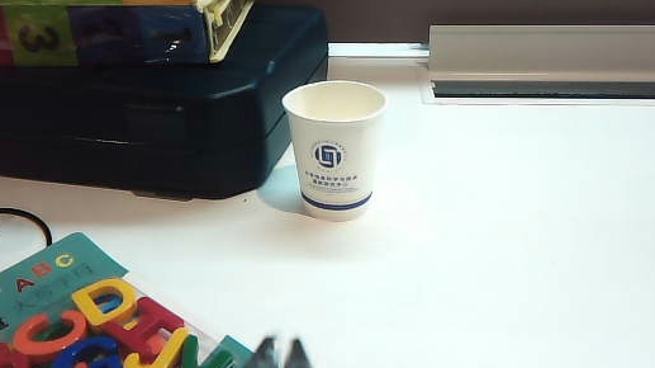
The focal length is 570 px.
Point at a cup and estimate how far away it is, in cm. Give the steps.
Location: (327, 103)
Endpoints: (334, 81), (334, 220)
Size in pixels = 220 - 81 = 139 px
True size ≈ 10.3 cm
Distance = focal length × true size / size in pixels = 570 × 10.3 / 139 = 42.2 cm
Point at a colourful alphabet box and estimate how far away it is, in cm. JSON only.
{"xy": [56, 345], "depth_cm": 26.2}
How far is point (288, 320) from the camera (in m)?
0.33
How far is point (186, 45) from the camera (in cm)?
45.2
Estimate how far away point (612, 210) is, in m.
0.43
